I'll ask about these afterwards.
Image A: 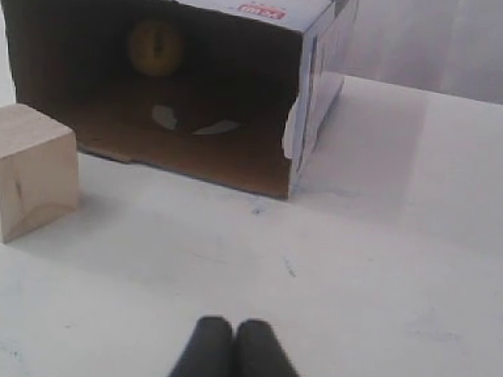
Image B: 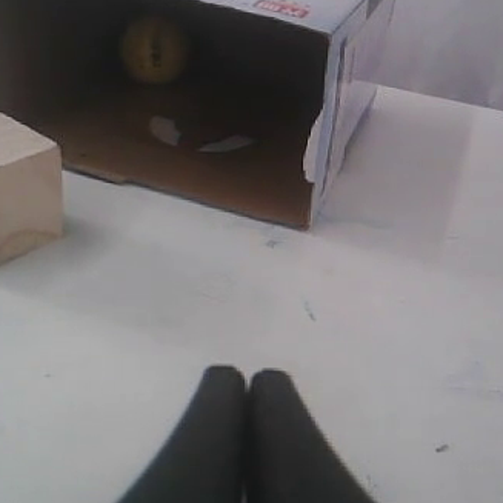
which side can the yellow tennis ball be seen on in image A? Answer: left
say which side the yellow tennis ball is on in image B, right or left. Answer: left
